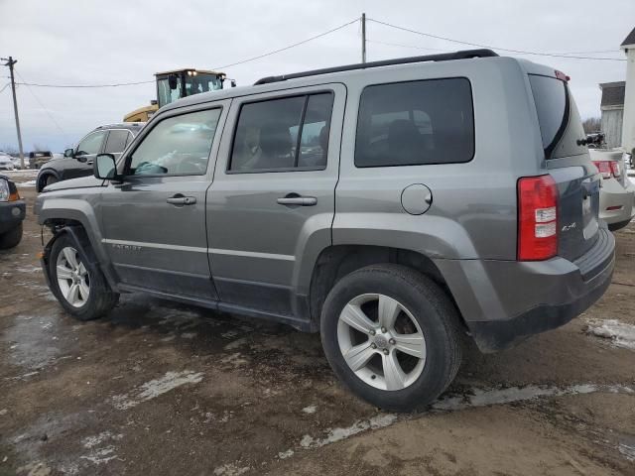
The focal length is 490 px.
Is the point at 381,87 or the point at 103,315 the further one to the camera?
the point at 103,315

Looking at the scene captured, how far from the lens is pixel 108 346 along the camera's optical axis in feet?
13.0

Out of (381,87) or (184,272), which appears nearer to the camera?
(381,87)

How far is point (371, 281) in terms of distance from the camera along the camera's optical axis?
8.92ft

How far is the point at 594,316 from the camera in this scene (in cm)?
416

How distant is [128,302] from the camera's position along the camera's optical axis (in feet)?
16.9

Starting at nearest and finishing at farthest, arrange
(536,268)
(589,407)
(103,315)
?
(536,268) < (589,407) < (103,315)

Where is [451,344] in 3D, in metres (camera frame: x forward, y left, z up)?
(2.54, -0.69, -0.55)

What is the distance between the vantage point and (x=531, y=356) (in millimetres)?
3453

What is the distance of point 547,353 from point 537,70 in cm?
197

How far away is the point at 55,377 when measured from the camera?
345 centimetres

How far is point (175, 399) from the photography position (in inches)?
120

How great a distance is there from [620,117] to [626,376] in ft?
90.5

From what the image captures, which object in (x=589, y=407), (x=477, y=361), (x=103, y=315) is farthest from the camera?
(x=103, y=315)

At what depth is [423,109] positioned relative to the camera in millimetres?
2656

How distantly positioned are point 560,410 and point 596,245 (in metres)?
0.98

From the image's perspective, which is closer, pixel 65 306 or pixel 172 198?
pixel 172 198

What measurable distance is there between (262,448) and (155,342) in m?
1.84

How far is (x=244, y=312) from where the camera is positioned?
3.42 meters

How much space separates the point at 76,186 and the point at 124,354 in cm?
166

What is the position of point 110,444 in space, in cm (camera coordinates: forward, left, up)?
(260, 109, -109)

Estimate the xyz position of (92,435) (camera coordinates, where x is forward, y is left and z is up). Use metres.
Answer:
(2.70, 1.23, -1.08)

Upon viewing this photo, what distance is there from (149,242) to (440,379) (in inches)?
95.7
